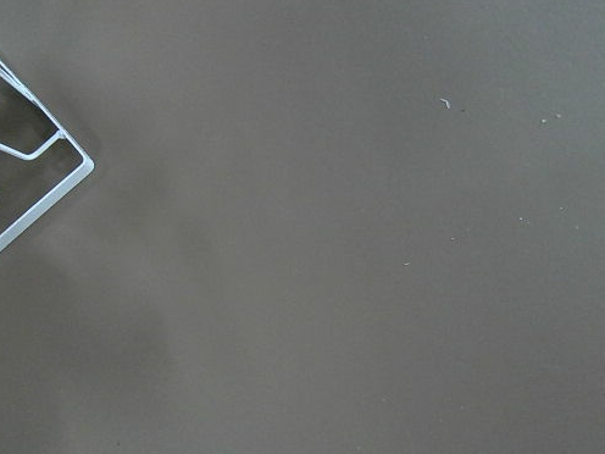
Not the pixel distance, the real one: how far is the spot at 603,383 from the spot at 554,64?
Approx. 199 mm.
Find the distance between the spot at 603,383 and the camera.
Approx. 338 mm.
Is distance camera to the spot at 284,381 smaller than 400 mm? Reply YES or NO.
YES.
